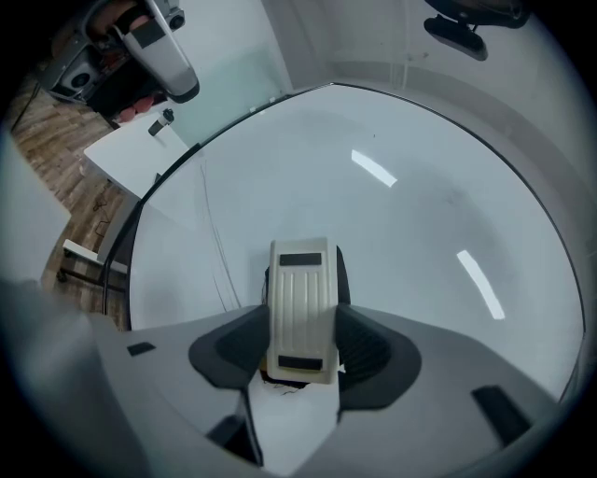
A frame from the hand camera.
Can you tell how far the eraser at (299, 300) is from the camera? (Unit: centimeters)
9.5

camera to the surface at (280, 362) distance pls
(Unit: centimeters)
8.0

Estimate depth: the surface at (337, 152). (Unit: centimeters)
18.6

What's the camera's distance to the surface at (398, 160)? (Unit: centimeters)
15.6

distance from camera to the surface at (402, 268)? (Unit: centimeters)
10.8

